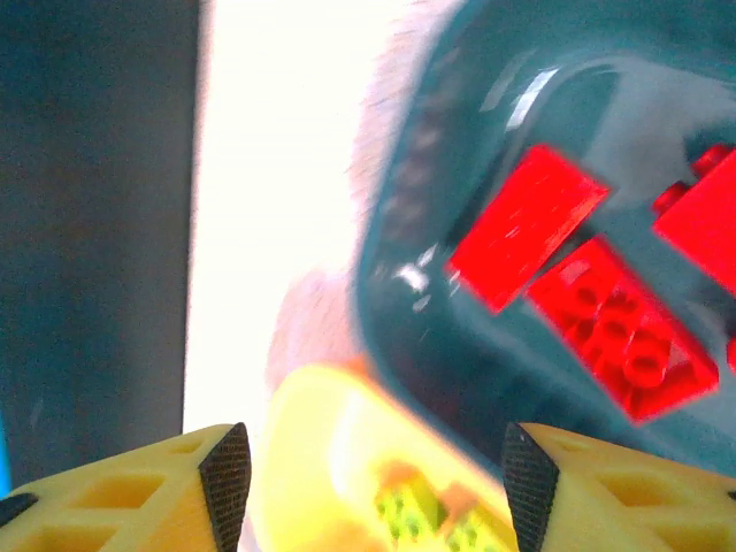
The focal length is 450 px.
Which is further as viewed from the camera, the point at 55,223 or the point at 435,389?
the point at 55,223

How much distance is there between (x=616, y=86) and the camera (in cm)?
16.2

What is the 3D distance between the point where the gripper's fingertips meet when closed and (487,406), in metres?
0.111

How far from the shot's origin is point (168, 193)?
0.326 m

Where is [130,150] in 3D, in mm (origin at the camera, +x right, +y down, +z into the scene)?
(-157, -86, 293)

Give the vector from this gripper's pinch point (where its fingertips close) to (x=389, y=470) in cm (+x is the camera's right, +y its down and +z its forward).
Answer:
(1.1, 8.3, 18.5)

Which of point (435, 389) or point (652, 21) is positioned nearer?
point (652, 21)

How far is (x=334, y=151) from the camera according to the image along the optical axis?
9.92 inches

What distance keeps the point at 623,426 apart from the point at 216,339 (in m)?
0.294

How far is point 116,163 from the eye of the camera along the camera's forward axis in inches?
11.39

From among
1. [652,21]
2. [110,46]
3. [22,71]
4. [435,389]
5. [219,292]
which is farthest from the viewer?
[219,292]

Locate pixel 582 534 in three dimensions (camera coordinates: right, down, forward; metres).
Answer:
(0.029, 0.035, 0.061)

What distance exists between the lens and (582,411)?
19.4cm

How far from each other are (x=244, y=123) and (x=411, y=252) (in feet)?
0.554

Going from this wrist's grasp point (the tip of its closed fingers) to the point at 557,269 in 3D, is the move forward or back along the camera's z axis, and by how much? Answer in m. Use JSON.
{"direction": "forward", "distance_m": 0.079}

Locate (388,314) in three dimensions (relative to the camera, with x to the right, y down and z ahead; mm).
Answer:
(8, 14, 190)

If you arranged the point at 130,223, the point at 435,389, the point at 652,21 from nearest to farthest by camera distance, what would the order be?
the point at 652,21
the point at 435,389
the point at 130,223

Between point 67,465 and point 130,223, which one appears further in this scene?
point 67,465

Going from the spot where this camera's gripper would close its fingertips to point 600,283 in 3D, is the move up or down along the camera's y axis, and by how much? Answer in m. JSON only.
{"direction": "up", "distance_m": 0.034}

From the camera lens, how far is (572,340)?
6.80 inches

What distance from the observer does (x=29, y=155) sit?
0.251 m

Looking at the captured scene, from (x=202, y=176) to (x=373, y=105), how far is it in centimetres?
15.9

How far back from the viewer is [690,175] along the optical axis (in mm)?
155

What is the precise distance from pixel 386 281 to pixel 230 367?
0.748 ft

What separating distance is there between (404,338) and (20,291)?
0.247m

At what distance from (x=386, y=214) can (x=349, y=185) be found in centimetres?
9.1

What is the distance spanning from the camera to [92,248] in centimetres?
30.1
